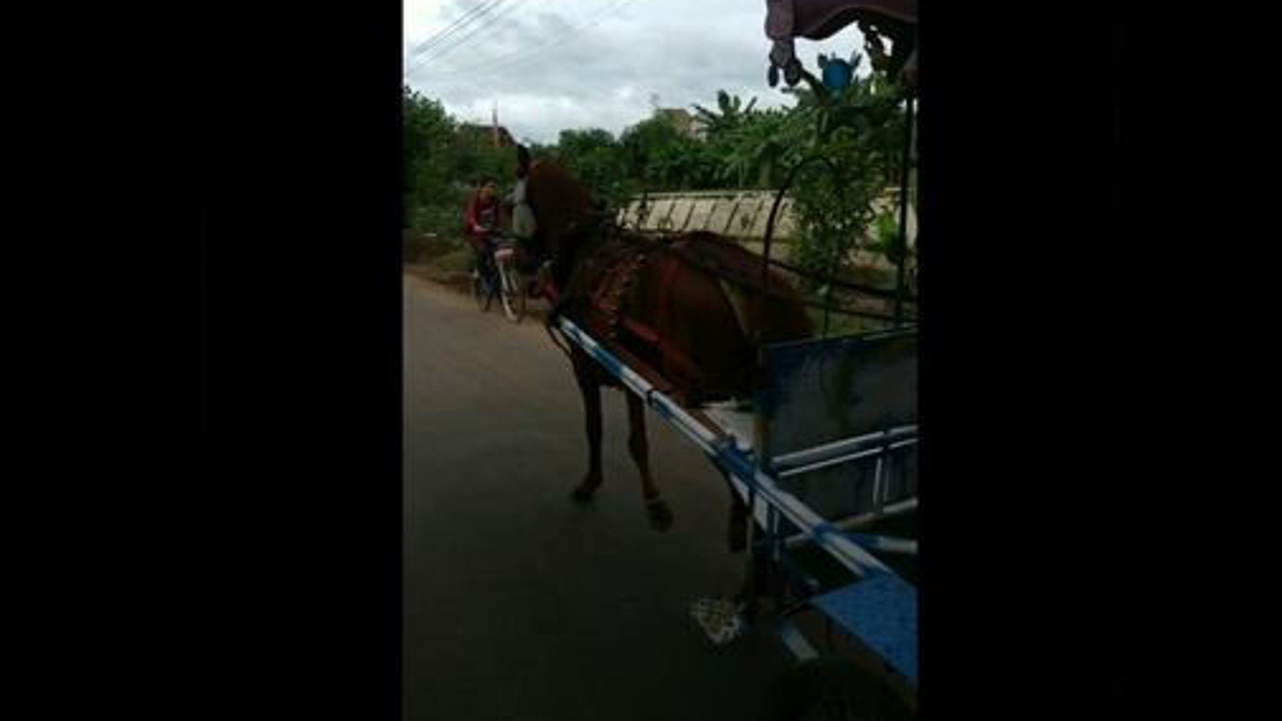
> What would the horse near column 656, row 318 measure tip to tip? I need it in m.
1.93 m.
